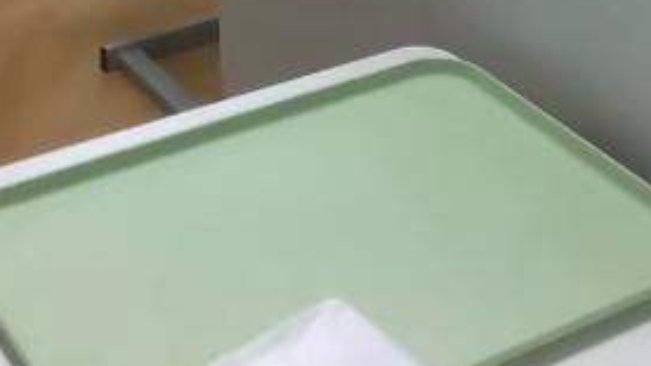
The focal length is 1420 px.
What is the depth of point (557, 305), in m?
0.702
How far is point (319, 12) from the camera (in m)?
1.109
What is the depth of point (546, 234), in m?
0.754
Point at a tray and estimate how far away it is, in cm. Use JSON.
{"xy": [406, 192], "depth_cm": 79.3}
